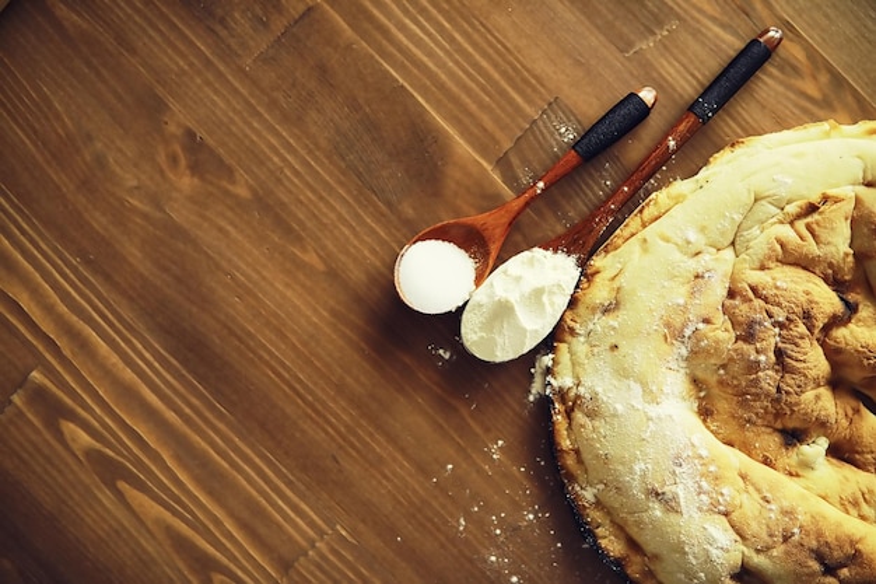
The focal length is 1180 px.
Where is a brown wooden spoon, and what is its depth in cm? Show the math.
Location: (517, 289)
Edges: (472, 353), (780, 31)
Apparent size = √((780 − 472)² + (353 − 31)²) = 446 px
Real size ≈ 21.0 cm
Depth = focal length × real size / apparent size = 1180 × 21.0 / 446 = 55.6 cm
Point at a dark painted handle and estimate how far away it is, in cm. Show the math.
Location: (731, 80)
Edges: (696, 115), (764, 45)
Apparent size = √((764 − 696)² + (115 − 45)²) = 98 px
Real size ≈ 4.7 cm
Depth = focal length × real size / apparent size = 1180 × 4.7 / 98 = 56.6 cm
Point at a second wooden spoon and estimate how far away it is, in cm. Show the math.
Location: (503, 216)
Edges: (402, 297), (654, 90)
Apparent size = √((654 − 402)² + (297 − 90)²) = 326 px
Real size ≈ 15.6 cm
Depth = focal length × real size / apparent size = 1180 × 15.6 / 326 = 56.5 cm
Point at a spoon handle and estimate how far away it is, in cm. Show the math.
Location: (670, 143)
Edges: (567, 252), (777, 28)
Apparent size = √((777 − 567)² + (252 − 28)²) = 307 px
Real size ≈ 14.7 cm
Depth = focal length × real size / apparent size = 1180 × 14.7 / 307 = 56.5 cm
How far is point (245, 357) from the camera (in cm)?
56.9
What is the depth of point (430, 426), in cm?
57.1
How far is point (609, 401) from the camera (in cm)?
53.7
